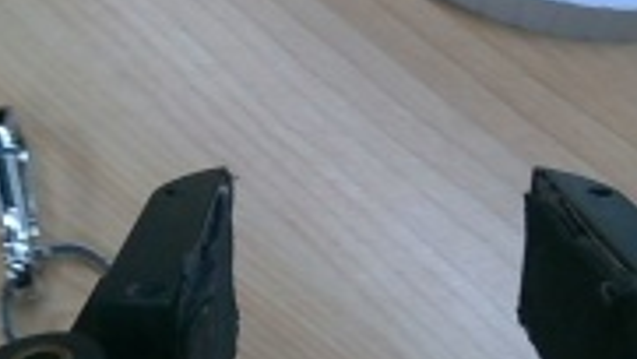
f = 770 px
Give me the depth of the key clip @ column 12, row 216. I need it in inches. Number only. 7.1
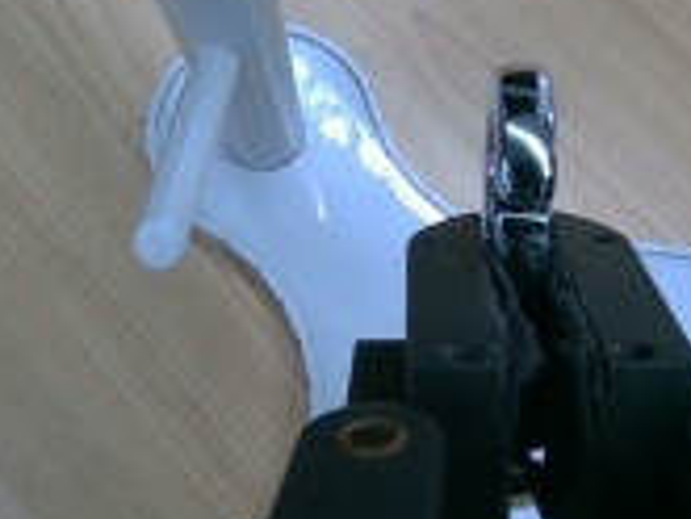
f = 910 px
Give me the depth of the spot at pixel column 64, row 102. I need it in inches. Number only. 9.9
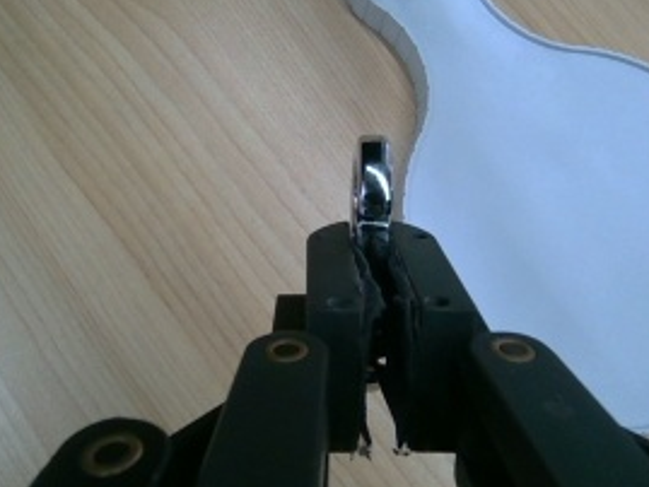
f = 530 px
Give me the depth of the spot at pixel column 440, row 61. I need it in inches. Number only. 9.3
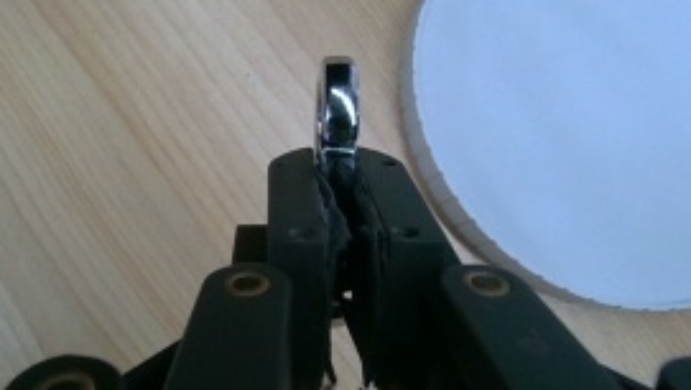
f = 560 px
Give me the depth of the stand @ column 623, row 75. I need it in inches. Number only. 9.0
